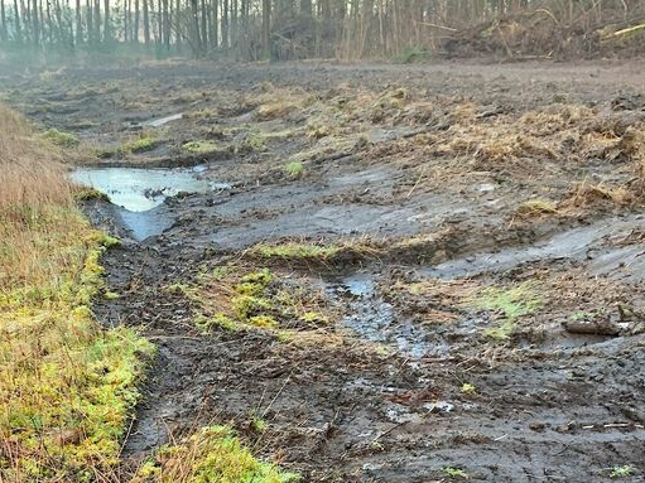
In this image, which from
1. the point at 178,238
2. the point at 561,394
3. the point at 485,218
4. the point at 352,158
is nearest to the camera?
the point at 561,394

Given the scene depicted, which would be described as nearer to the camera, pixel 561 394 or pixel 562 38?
pixel 561 394

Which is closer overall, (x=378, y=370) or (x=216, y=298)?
(x=378, y=370)

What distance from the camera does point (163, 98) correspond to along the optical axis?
77.4 feet

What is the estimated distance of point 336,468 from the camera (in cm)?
344

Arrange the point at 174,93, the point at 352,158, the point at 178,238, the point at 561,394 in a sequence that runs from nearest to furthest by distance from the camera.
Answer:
the point at 561,394 < the point at 178,238 < the point at 352,158 < the point at 174,93

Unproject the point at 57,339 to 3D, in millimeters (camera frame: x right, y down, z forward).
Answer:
(-1735, 644, 4612)

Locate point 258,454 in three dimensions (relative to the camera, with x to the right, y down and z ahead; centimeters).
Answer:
(-32, 106, 353)

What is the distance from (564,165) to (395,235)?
2.13 m

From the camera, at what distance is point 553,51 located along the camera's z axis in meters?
18.8

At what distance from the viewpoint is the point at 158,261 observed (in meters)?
7.36

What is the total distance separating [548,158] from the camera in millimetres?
8198

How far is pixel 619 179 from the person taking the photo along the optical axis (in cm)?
705

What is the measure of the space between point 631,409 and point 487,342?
1.24 metres

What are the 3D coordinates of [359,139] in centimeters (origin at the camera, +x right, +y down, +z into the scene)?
(58, -162, 1119)

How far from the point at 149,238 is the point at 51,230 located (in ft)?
4.48

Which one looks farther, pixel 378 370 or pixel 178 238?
pixel 178 238

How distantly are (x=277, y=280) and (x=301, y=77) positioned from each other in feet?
56.9

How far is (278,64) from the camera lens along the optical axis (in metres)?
32.5

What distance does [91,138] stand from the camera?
56.0 feet

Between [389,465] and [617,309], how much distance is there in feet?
7.53

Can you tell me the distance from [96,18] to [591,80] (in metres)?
49.3

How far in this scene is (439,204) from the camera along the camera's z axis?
25.7 ft
